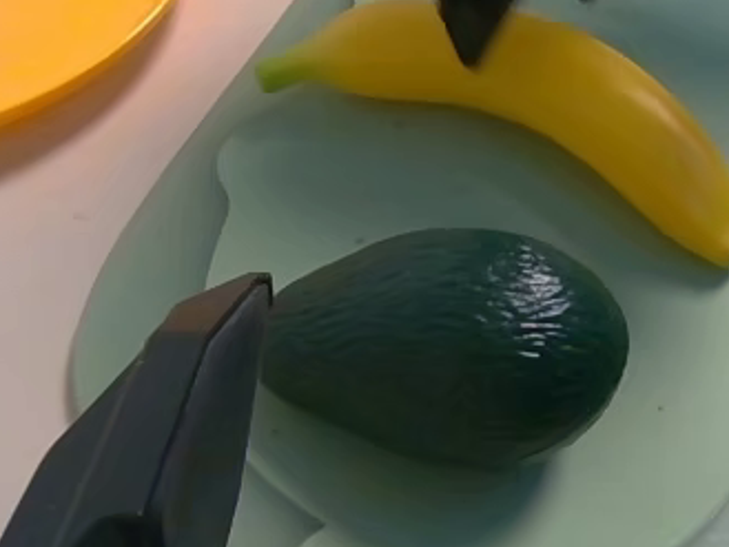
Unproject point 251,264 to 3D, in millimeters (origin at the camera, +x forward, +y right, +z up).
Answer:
(265, -33, 3)

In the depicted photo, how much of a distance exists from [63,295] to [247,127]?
0.263 feet

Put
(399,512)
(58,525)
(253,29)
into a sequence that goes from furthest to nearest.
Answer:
(253,29) → (399,512) → (58,525)

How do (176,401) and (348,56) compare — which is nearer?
(176,401)

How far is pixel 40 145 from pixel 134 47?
0.051 m

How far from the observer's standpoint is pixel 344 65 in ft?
0.905

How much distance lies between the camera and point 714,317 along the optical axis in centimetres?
24.5

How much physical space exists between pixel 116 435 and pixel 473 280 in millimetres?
106

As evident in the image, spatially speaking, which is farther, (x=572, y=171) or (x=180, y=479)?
(x=572, y=171)

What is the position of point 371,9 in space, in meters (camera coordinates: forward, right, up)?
(0.279, 0.002, 0.084)

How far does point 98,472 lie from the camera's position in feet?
0.283

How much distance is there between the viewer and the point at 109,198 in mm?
285

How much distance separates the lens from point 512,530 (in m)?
0.217

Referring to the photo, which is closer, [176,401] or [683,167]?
[176,401]

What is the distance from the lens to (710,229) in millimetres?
239

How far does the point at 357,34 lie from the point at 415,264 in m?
0.113

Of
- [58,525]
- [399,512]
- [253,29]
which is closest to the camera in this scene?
[58,525]

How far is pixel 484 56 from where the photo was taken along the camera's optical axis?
264 mm

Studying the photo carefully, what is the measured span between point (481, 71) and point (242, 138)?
82mm

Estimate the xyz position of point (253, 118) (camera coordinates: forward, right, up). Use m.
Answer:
(0.298, -0.037, 0.052)

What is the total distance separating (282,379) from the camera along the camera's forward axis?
20.7 centimetres

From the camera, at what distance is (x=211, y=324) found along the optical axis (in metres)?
0.108

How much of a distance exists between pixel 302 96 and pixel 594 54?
0.325 feet
